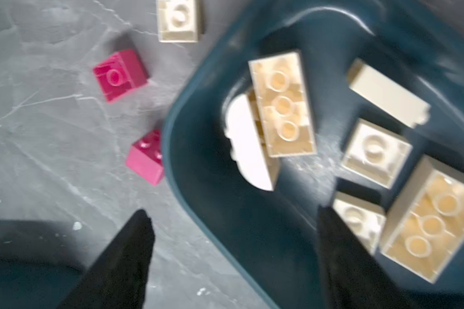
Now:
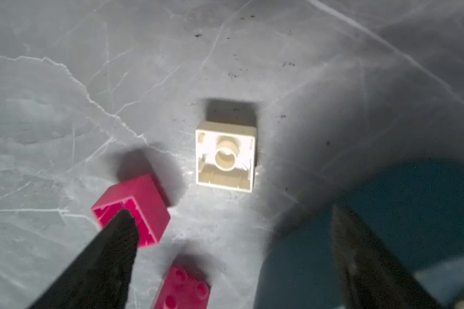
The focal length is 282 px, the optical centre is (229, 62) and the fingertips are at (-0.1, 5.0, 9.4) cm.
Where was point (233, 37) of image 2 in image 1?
out of view
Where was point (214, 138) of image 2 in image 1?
[170, 6]
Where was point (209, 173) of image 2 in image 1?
[169, 33]
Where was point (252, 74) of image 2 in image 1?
out of view
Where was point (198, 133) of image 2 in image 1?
[159, 2]
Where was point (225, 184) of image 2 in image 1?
[179, 38]
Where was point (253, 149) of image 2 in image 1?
[198, 14]
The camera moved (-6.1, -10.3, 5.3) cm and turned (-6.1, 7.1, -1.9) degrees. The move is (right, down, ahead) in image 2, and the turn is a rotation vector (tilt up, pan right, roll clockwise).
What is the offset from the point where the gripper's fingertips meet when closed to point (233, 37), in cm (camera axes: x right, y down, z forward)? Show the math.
In image 1: out of view, so can't triangulate
Estimated depth ≈ 14.6 cm
Right of the camera = (x - centre x) · depth / focal length = (233 - 229) · 14.6 / 282 = 0.2 cm
Down from the camera = (y - centre y) · depth / focal length = (37 - 62) · 14.6 / 282 = -1.3 cm
From the fingertips = (right, down, depth) - fingertips = (0.2, -1.3, 14.6) - (-0.1, 5.0, 9.4) = (0.3, -6.3, 5.2) cm
Is that point where the fingertips would close? no
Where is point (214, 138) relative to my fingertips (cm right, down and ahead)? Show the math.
In image 1: (170, 6)
Lens distortion: small
With the camera's turn undone = (170, 6) rotated by (6.1, -7.1, 1.9) degrees = (133, -31)
Shift in y = -31 - 138 = -169 px
Pixels from centre = -31 - 62 = -93 px
Depth = (focal length · move down - pixels from centre · move ahead) / shift = (282 · (-10.3) - (-93) · 5.3) / (-169) = (-2904.6 - (-492.9)) / (-169) = -2411.7 / (-169) = 14.3 cm
Right of the camera ≈ -0.8 cm
Down from the camera ≈ 3.7 cm
From the fingertips = (right, down, depth) - fingertips = (-0.8, 3.7, 14.3) - (-0.1, 5.0, 9.4) = (-0.7, -1.3, 4.9) cm
Is that point where the fingertips would close? no
